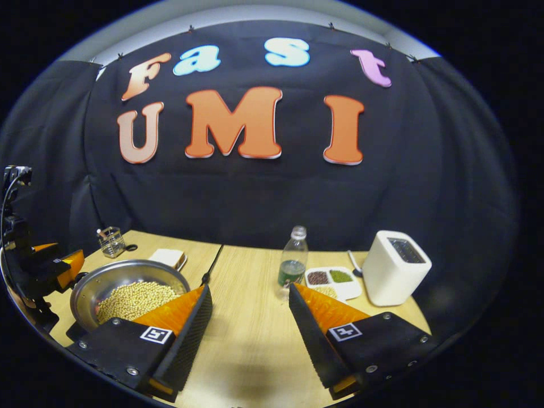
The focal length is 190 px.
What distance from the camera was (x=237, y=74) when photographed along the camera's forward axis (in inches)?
18.24

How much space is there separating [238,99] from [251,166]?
0.275 meters

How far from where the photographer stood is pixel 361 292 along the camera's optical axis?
1.327 ft

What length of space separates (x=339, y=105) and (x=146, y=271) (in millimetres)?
784

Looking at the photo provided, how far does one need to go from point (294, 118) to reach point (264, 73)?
219 mm

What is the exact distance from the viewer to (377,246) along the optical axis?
43.4cm

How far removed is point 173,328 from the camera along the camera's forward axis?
6.4 centimetres

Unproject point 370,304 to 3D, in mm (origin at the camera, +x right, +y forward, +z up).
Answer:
(271, 353, -287)

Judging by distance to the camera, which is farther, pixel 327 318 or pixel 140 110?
pixel 140 110

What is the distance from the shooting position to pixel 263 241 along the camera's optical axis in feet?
2.323

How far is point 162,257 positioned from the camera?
0.421 meters

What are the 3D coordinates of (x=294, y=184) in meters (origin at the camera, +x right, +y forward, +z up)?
(0.081, 0.630, 0.077)

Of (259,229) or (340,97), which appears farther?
(259,229)

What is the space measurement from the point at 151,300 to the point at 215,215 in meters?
0.446

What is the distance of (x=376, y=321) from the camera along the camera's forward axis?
0.062 meters

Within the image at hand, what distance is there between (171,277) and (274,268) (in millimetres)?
307

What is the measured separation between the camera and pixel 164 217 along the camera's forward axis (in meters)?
0.658

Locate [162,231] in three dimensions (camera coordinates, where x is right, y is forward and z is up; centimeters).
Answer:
(-47.7, 68.2, -13.7)

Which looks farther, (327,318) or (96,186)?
(96,186)

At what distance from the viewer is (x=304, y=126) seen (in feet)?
1.803

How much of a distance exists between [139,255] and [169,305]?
20.56 inches
